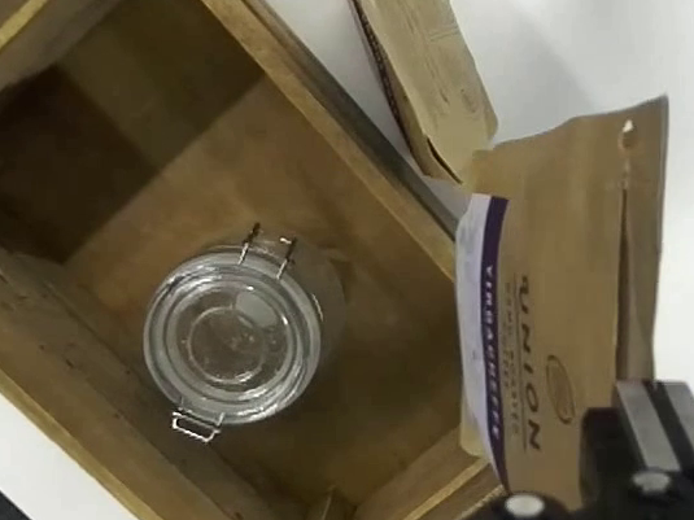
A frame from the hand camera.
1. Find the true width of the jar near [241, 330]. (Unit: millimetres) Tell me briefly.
The jar near [241, 330] measures 121 millimetres across.
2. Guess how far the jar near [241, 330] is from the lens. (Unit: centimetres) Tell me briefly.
The jar near [241, 330] is at a depth of 48.1 centimetres.
